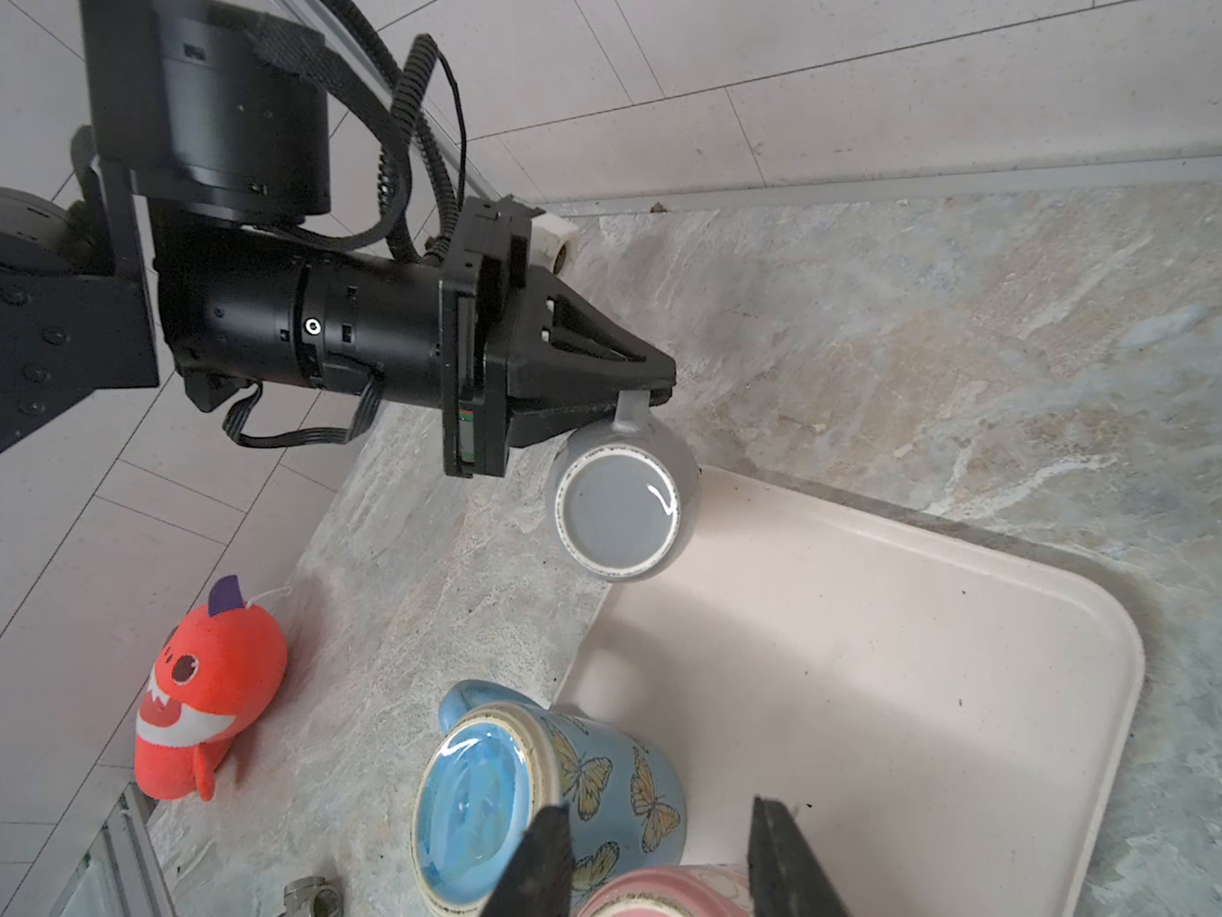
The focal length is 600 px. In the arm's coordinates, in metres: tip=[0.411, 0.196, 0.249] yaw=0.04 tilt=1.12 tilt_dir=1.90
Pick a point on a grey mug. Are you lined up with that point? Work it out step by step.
Grey mug: at (620, 509)
Where the gripper would land, going straight down: (920, 884)
Error right in the picture ≈ -0.069 m
Error up in the picture ≈ 0.126 m
Picture right, in the arm's axes = (cos(yaw), sin(yaw)) = (cos(0.04), sin(0.04)) = (0.999, 0.040)
Picture up, in the arm's axes = (-sin(yaw), cos(yaw)) = (-0.040, 0.999)
Move = error right · picture right + error up · picture up = -0.069 · (0.999, 0.040) + 0.126 · (-0.040, 0.999) = (-0.074, 0.123) m
Target = tip + move = (0.411, 0.196) + (-0.074, 0.123) = (0.337, 0.319) m
Distance to move = √((-0.074)² + 0.123²) = 0.144 m
Lined up (within 0.02 m)? 0.144 ≥ 0.02, so no
